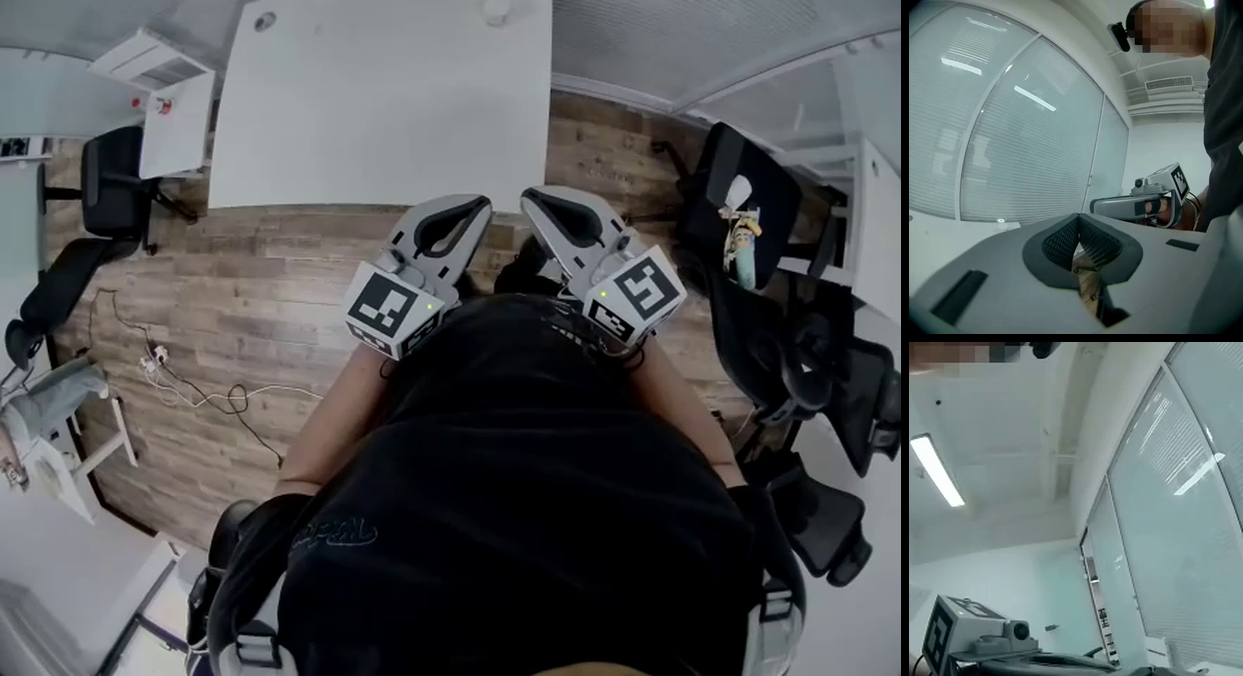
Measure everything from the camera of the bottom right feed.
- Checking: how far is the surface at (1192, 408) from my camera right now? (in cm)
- Around 78.5 cm.
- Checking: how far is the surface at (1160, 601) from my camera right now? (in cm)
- Around 101.2 cm.
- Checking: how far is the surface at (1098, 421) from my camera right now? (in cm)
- Around 206.7 cm.
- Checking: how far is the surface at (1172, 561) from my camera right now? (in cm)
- Around 90.9 cm.
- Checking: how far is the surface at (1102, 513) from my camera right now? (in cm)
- Around 206.7 cm.
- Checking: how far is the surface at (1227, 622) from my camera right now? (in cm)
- Around 51.1 cm.
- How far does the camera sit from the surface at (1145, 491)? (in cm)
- About 120.2 cm from the camera.
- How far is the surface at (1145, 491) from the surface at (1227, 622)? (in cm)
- I'd say 89.5 cm.
